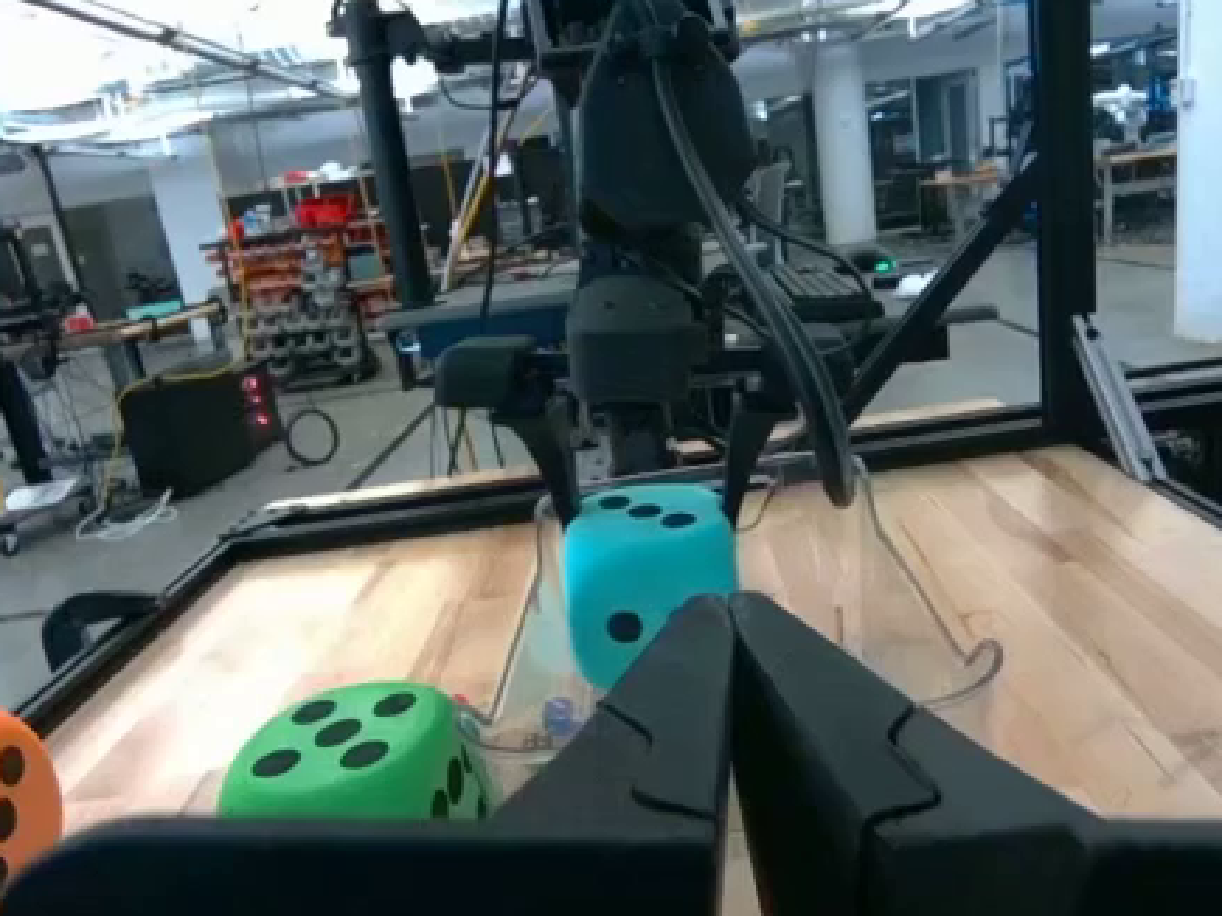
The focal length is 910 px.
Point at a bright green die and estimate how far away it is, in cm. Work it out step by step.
Location: (360, 754)
Endpoints: (240, 750), (464, 750)
Size in the image = 464 - 240 = 224 px
Actual size ≈ 8.1 cm
Depth = focal length × actual size / size in the image = 910 × 8.1 / 224 = 32.9 cm
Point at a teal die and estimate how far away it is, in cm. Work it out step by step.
Location: (647, 538)
Endpoints: (566, 590), (737, 578)
Size in the image = √((737 - 566)² + (590 - 578)²) = 171 px
Actual size ≈ 7.9 cm
Depth = focal length × actual size / size in the image = 910 × 7.9 / 171 = 42.0 cm
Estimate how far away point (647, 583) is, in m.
0.411
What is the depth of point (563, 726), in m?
0.462
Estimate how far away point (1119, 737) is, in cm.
38.7
